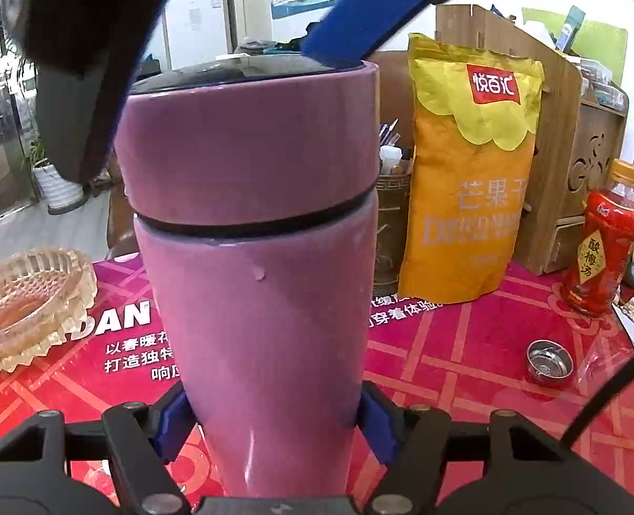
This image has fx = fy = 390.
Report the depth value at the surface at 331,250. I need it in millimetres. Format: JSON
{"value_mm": 79}

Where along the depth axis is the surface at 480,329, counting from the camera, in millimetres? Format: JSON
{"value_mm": 340}

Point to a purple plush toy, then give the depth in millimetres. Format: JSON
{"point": null, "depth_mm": null}

